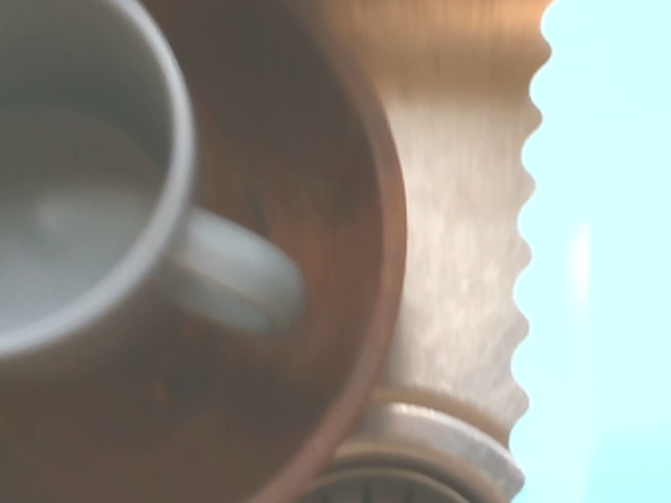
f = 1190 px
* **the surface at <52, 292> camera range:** 28.8 cm.
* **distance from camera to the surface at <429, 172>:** 32.0 cm.
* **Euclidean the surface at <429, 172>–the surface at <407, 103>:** 2.0 cm.
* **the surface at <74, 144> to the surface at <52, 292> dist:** 3.6 cm.
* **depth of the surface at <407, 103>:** 32.6 cm.
